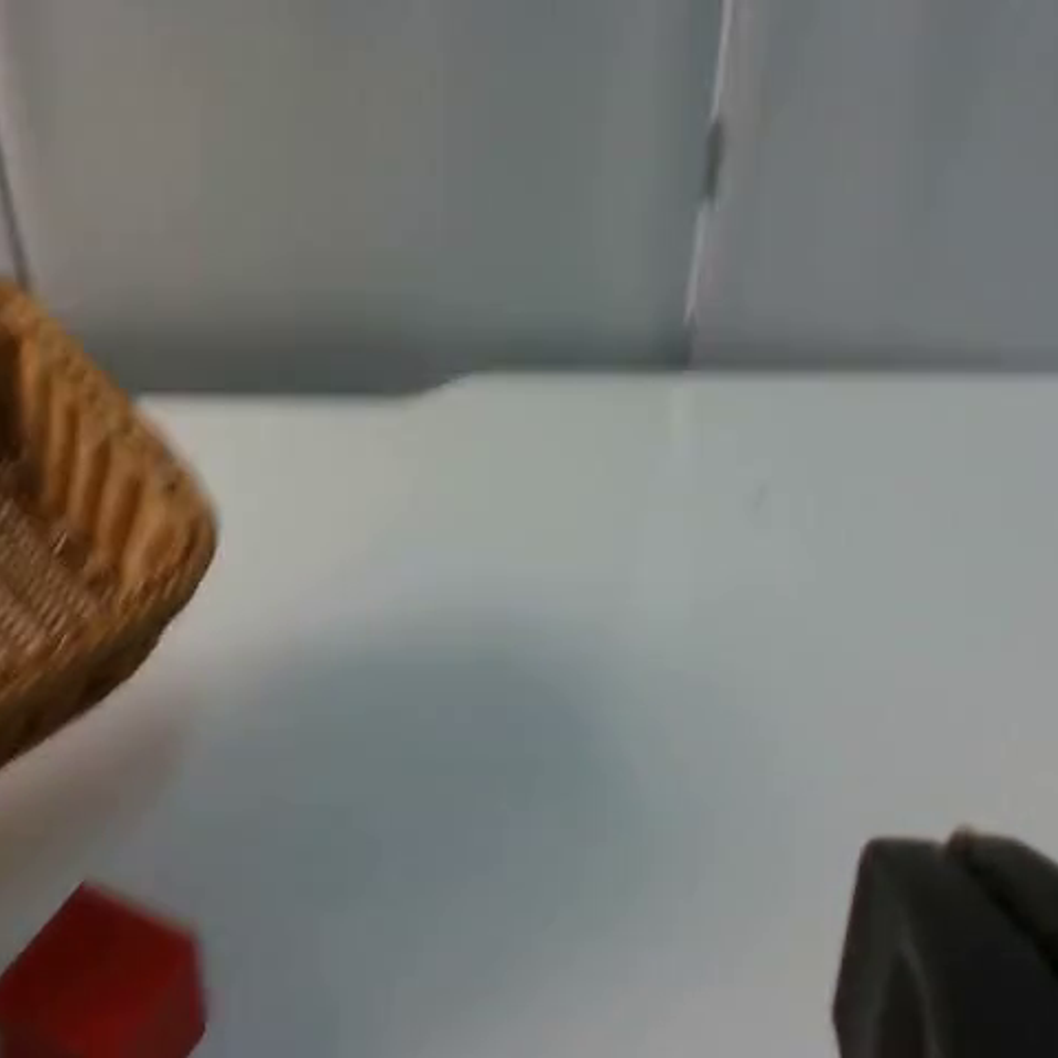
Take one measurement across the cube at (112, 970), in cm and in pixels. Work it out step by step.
True size ~ 6.4 cm
Opposite edges: (5, 970), (201, 970)
Apparent size = 201 - 5 = 196 px
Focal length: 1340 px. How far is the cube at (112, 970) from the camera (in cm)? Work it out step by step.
Depth = focal length * true size / apparent size = 1340 * 6.4 / 196 = 43.8 cm
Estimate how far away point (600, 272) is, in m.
0.80
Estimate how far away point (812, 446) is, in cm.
77.0
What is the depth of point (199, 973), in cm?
46.7
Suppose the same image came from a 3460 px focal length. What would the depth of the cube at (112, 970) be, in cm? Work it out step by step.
Depth = focal length * true size / apparent size = 3460 * 6.4 / 196 = 113.0 cm
